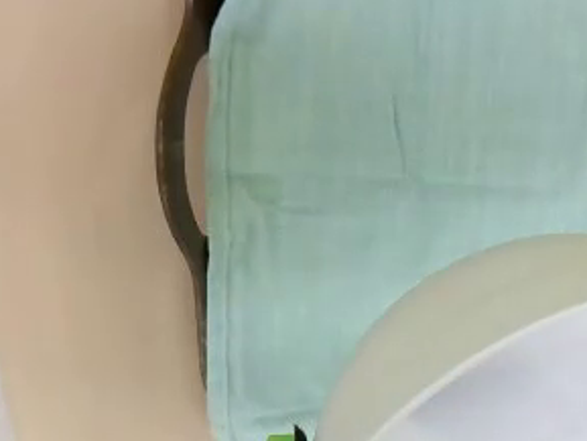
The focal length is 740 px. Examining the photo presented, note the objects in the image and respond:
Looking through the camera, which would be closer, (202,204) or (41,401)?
(202,204)

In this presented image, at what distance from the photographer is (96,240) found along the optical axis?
14.32 inches

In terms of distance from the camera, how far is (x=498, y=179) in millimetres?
335

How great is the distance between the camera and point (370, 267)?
357 mm

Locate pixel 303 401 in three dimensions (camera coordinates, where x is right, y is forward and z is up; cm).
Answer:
(0.4, 37.0, -9.2)

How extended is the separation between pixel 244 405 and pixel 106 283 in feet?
0.31

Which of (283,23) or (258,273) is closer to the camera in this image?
(283,23)

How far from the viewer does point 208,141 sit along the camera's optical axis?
332 millimetres

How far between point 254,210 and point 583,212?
160 mm

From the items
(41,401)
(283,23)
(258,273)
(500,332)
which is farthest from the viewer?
(41,401)

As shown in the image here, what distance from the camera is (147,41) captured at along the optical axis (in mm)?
328

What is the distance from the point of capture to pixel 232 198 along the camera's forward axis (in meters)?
0.34

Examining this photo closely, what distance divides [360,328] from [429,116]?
0.368ft

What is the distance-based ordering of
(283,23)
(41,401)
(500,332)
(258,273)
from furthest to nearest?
1. (41,401)
2. (258,273)
3. (283,23)
4. (500,332)

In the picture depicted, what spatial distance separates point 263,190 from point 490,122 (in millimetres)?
110

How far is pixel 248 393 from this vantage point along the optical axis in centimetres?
36.8

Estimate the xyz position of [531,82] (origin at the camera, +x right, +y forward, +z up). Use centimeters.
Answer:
(10.7, 32.1, 6.4)

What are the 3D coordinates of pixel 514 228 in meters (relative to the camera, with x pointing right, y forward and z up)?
(0.106, 0.343, -0.003)

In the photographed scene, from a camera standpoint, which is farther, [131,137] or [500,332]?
[131,137]

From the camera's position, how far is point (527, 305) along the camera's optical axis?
119mm

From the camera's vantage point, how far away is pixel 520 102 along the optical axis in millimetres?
324

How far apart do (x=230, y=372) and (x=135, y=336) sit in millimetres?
57

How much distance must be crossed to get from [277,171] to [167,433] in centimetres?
16.9
